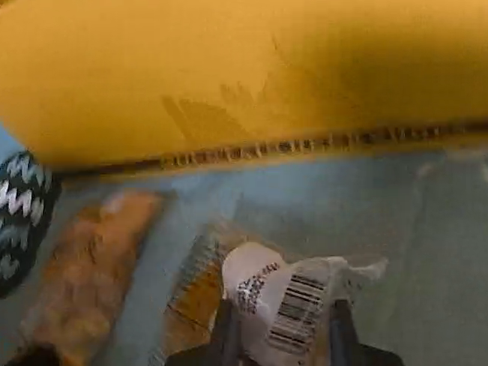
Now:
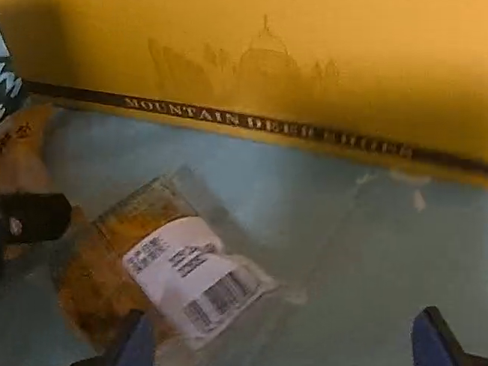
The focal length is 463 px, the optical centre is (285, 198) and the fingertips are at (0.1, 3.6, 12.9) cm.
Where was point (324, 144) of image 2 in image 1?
[374, 145]
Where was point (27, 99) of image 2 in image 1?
[62, 188]
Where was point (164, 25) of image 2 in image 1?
[172, 77]
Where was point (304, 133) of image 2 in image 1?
[351, 140]
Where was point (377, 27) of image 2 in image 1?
[390, 14]
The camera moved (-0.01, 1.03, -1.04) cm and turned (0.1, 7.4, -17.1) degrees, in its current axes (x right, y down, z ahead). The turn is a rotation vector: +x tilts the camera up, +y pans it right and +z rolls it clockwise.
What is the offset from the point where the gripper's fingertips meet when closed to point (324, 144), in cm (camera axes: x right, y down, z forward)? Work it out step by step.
Same point in image 1: (374, 145)
Lens distortion: small
With the camera's turn undone = (374, 145) rotated by (-0.1, -7.4, 17.1) degrees = (325, 166)
Parallax in y = 166 - 144 = 22 px
Pixels from centre = 166 - 198 = -32 px
Depth = (focal length × move down - pixels from centre × move ahead) / parallax = (463 × 1.03 - (-32) × (-1.04)) / 22 = (476.89 - 33.28) / 22 = 443.61 / 22 = 20.2 cm
Right of the camera = (x - centre x) × depth / focal length = (324 - 285) × 20.2 / 463 = 1.7 cm
Down from the camera = (y - centre y) × depth / focal length = (144 - 198) × 20.2 / 463 = -2.4 cm
Offset = (right, down, depth) - fingertips = (1.7, -2.4, 20.2) - (0.1, 3.6, 12.9) = (1.6, -6.0, 7.3) cm
Would closing now pinch that exact spot? no
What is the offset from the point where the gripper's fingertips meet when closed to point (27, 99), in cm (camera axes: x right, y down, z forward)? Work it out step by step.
Same point in image 1: (62, 188)
Lens distortion: too large to triangulate
Depth ≈ 26.1 cm
Right of the camera ≈ -16.7 cm
Down from the camera ≈ -6.4 cm
Offset = (right, down, depth) - fingertips = (-16.7, -6.4, 26.1) - (0.1, 3.6, 12.9) = (-16.8, -10.0, 13.2) cm
Would closing now pinch that exact spot? no
